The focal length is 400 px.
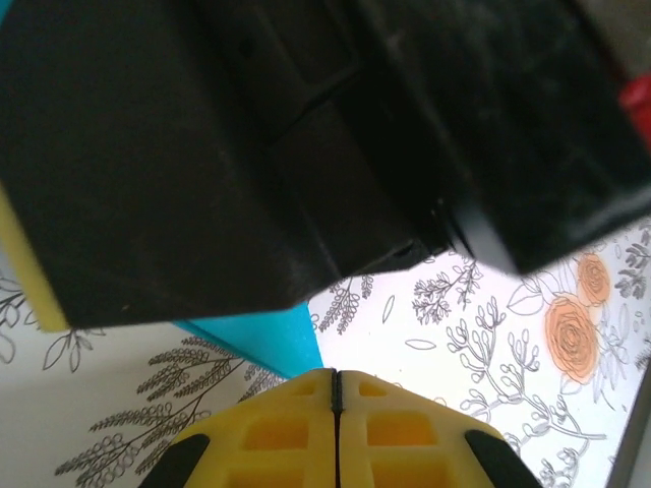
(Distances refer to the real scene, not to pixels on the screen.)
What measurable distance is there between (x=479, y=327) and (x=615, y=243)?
0.422 feet

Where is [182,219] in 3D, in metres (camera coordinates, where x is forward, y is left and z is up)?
(0.048, 0.018, 0.003)

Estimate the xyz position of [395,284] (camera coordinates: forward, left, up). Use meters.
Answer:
(0.146, -0.024, -0.015)

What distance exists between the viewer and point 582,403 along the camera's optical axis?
179 millimetres

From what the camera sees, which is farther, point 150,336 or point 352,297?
point 352,297

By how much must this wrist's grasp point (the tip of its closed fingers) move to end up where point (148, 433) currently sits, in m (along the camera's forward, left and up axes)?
(0.005, 0.047, -0.013)

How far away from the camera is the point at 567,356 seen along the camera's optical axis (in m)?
0.182

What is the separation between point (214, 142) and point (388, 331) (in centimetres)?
10.8

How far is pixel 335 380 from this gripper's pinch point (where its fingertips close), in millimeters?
12

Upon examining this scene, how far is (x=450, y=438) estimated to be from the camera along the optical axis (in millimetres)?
61

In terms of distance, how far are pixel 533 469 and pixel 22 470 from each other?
169mm

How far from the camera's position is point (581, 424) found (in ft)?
0.577

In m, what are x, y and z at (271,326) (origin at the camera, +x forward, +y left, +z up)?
(0.095, 0.014, -0.020)

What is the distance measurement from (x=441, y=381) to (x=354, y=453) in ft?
0.319

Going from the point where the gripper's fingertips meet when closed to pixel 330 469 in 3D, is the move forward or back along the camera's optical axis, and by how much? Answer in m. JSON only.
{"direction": "back", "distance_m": 0.039}

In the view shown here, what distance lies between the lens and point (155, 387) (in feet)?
0.335

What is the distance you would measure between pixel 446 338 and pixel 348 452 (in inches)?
4.02

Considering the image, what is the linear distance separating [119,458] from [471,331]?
0.413ft

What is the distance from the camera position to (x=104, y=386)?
3.81 inches

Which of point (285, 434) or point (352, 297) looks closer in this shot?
point (285, 434)

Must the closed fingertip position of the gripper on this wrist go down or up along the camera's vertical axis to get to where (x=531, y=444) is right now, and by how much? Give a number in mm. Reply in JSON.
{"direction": "down", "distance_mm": 47}

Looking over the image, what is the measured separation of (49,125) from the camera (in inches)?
1.98

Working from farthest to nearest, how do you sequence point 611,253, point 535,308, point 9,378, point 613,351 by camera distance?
point 611,253, point 613,351, point 535,308, point 9,378

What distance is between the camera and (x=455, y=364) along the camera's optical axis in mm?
150

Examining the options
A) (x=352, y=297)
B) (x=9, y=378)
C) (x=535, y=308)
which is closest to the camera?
(x=9, y=378)

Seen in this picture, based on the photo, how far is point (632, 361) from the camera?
206mm
